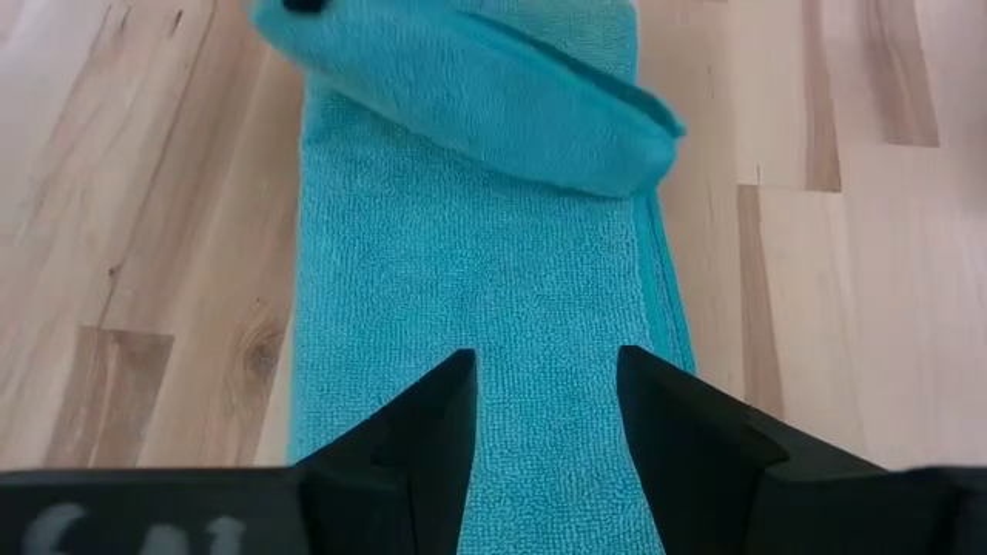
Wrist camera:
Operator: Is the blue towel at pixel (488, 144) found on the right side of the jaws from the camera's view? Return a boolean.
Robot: False
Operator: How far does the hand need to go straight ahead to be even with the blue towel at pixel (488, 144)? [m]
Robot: 0.11
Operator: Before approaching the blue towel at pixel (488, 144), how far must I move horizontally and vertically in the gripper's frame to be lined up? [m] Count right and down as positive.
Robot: (-0.01, -0.04)
